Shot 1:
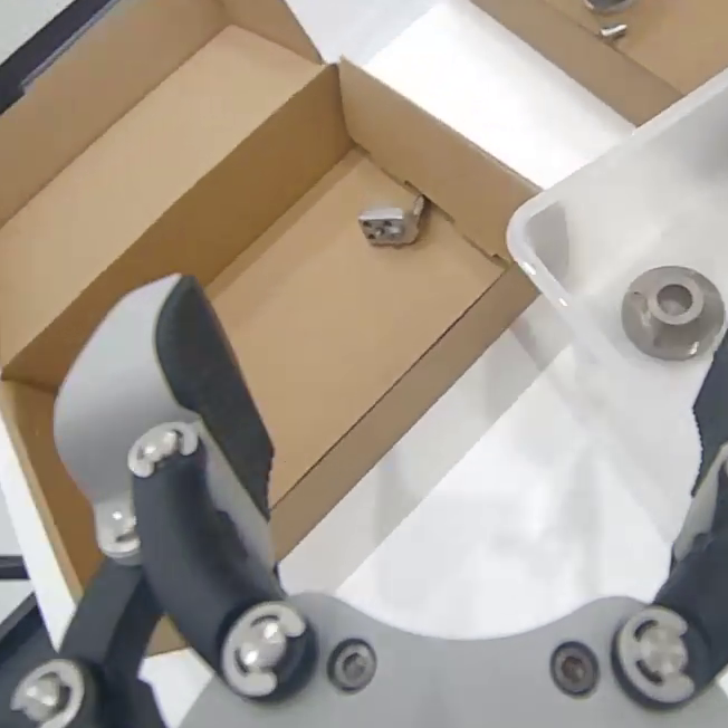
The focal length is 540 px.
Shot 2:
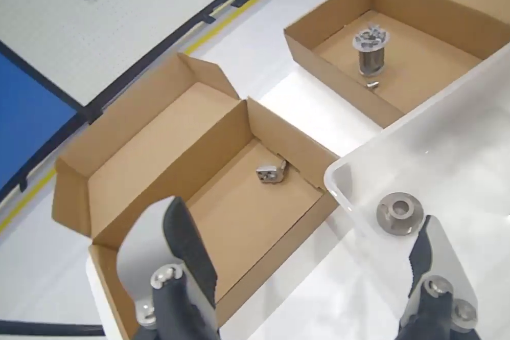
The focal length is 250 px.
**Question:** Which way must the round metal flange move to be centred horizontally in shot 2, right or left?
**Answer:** Left.

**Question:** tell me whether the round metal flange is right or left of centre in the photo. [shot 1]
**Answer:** Right.

